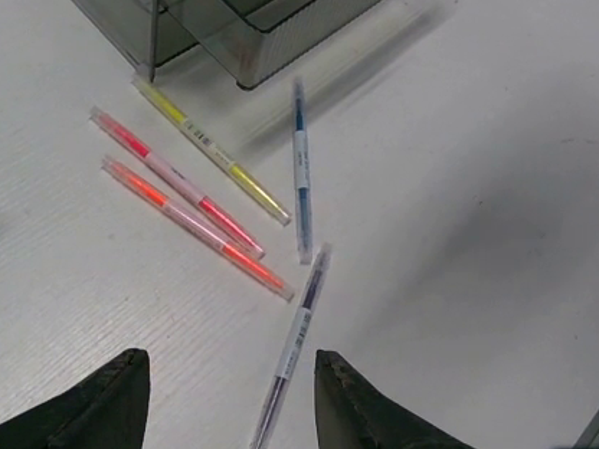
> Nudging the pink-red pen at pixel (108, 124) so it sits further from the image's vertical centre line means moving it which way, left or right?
left
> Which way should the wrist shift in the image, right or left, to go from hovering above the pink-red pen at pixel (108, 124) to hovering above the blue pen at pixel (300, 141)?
right
